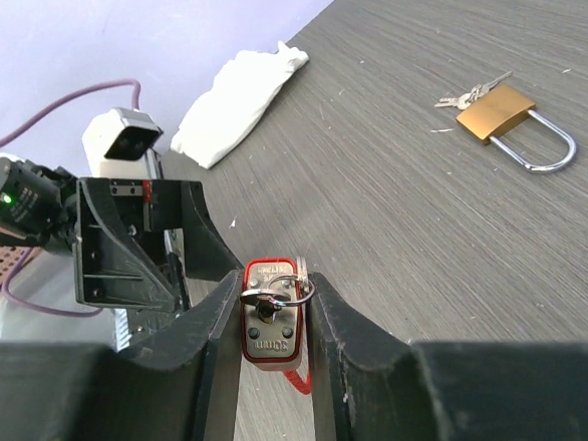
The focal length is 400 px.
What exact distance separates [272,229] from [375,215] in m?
0.14

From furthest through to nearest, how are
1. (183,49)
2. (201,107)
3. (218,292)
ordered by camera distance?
(183,49)
(201,107)
(218,292)

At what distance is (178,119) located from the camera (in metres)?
0.83

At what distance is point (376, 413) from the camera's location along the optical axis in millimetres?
51

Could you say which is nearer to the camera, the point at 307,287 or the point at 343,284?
the point at 307,287

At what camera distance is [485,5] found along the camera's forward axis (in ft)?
1.66

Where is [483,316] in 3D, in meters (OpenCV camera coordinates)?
(0.152, 0.077, 0.318)

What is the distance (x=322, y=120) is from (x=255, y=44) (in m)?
0.33

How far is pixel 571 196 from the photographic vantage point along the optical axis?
33.0 cm

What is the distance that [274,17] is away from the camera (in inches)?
30.38

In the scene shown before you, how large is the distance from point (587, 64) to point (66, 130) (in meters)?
0.82

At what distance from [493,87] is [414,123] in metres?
0.09

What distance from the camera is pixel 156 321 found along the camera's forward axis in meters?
0.53

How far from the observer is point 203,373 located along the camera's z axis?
66 mm

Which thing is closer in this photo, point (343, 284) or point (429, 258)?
point (429, 258)

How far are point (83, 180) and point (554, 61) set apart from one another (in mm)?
455

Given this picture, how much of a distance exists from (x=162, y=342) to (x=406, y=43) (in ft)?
1.88

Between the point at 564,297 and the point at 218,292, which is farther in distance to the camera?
the point at 564,297

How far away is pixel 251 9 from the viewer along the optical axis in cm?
74.9

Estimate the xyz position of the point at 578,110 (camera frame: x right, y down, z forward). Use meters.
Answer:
(0.258, -0.100, 0.366)

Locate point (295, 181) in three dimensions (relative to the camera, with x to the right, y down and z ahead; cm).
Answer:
(0.2, -5.1, 52.9)

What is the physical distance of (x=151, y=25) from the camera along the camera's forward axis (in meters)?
0.70

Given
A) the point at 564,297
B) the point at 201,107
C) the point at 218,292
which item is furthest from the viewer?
the point at 201,107
